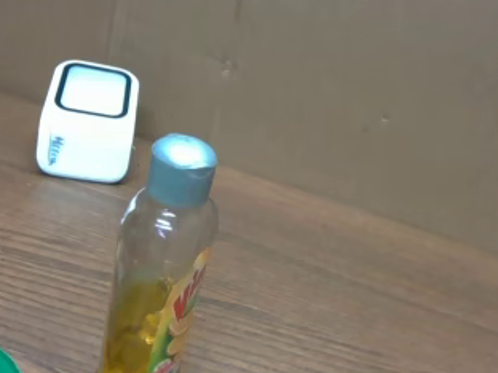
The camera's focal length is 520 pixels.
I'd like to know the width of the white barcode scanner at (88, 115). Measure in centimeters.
Something like 8.7 cm.
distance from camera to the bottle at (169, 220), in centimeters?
Depth: 23.9 cm.
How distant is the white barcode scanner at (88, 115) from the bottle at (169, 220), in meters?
0.311 m or so.
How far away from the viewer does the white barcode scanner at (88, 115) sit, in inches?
20.1 in or so.
